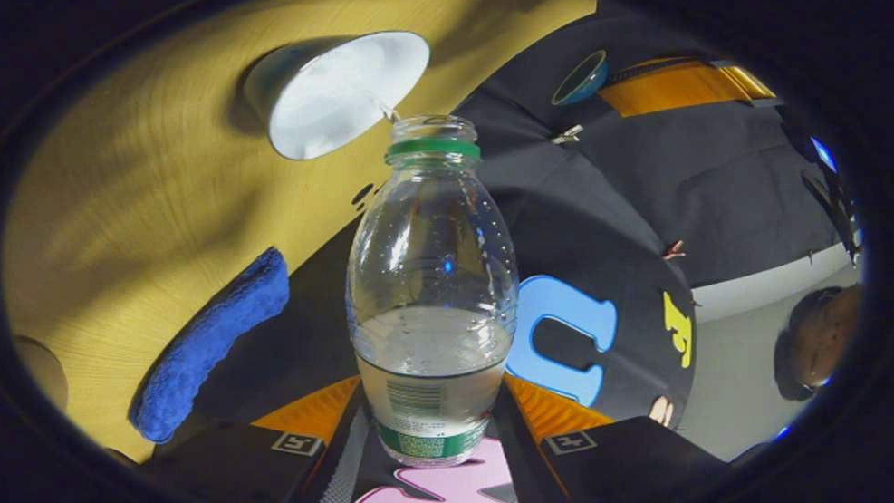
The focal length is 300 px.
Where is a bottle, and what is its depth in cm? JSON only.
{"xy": [431, 300], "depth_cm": 9.3}
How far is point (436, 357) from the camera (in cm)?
9.7
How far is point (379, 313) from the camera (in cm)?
9.7
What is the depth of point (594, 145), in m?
0.71
